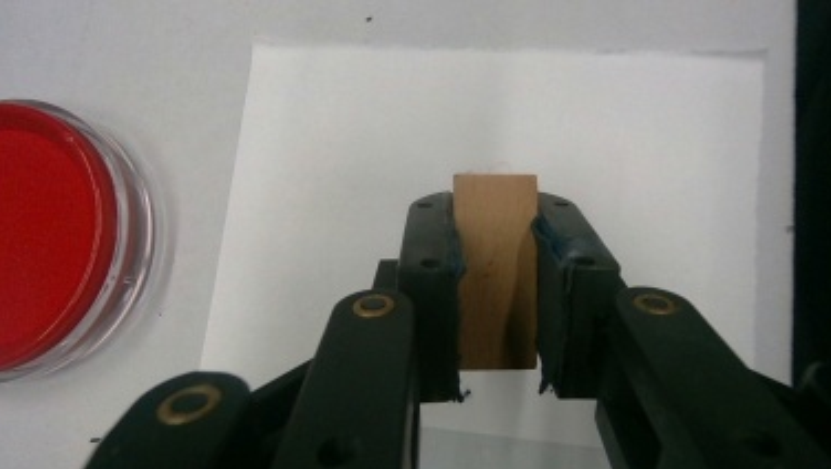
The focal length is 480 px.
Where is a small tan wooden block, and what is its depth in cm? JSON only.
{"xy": [493, 197], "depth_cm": 9.5}
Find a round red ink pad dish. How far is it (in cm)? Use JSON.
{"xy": [76, 224], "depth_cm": 13.0}
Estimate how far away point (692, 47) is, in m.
0.13
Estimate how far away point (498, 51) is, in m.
0.14
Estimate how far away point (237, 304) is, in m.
0.14
